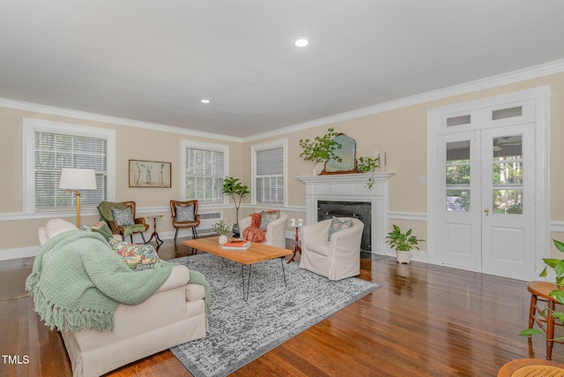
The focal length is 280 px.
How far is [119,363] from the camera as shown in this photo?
6.18 feet

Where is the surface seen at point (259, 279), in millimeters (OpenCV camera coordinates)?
(-299, 1209, 3688)

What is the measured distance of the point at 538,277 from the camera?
141 inches

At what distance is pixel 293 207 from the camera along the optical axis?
6.76 metres

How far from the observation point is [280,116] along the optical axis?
19.0ft

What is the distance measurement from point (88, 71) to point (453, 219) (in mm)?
5574

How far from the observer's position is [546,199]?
11.6 ft

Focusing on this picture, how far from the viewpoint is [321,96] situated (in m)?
4.62

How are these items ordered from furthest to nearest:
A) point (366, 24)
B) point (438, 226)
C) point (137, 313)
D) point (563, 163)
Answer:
point (438, 226) → point (563, 163) → point (366, 24) → point (137, 313)

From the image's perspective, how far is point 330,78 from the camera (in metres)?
3.86

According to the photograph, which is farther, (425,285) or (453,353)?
(425,285)

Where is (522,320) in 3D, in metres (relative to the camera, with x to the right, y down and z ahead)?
(2.24, 1.22, 2.58)

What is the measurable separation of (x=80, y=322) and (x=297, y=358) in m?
1.45

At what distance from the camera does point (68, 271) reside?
1.75 metres

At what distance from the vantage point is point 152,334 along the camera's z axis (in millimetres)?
2012

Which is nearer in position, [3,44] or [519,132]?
[3,44]

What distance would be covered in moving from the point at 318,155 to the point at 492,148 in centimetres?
304

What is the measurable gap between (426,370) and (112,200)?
6.13 metres

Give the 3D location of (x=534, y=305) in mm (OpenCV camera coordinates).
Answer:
(2084, 968, 2285)

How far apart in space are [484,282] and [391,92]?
9.90ft

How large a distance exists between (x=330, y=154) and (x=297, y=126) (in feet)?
3.94

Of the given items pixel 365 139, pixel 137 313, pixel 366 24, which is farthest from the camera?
pixel 365 139

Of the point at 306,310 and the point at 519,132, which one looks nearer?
the point at 306,310
